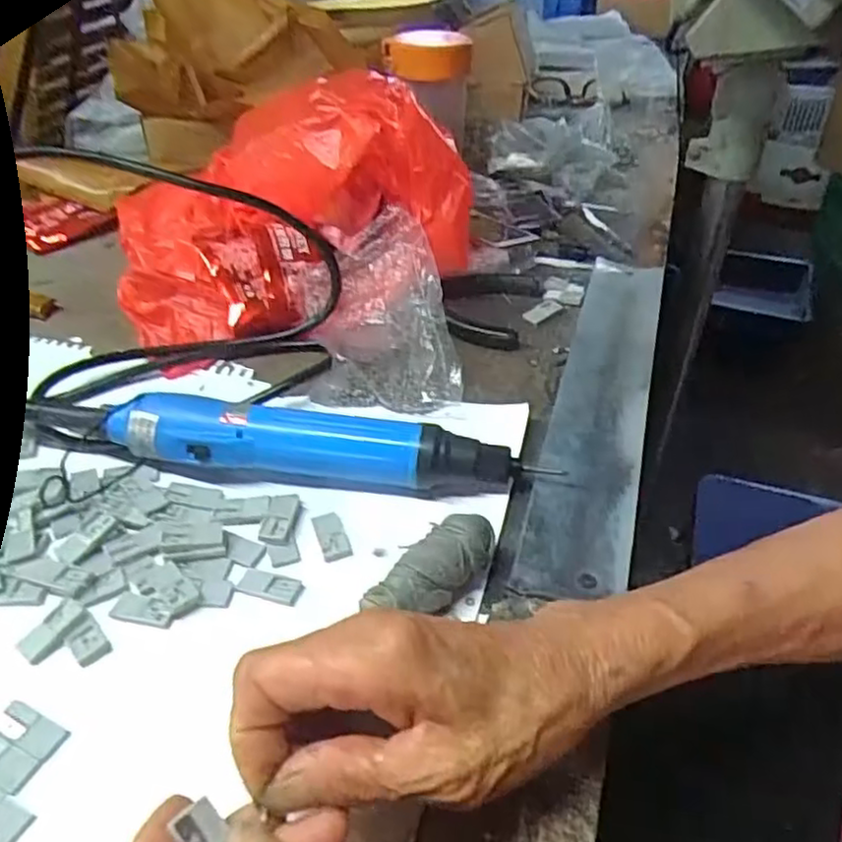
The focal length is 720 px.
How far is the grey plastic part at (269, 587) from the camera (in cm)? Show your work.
Endpoints: (240, 579), (300, 595)
Actual size ≈ 2.8 cm
Apparent size = √((300 - 240)² + (595 - 579)²) = 62 px
Distance = focal length × actual size / apparent size = 720 × 2.8 / 62 = 32.5 cm
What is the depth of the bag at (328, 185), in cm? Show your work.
Endpoints: (116, 290), (470, 173)
Actual size ≈ 26.2 cm
Apparent size = √((470 - 116)² + (290 - 173)²) = 373 px
Distance = focal length × actual size / apparent size = 720 × 26.2 / 373 = 50.6 cm
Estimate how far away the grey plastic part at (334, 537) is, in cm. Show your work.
Endpoints: (324, 514), (340, 559)
Actual size ≈ 2.3 cm
Apparent size = √((340 - 324)² + (559 - 514)²) = 48 px
Distance = focal length × actual size / apparent size = 720 × 2.3 / 48 = 34.5 cm
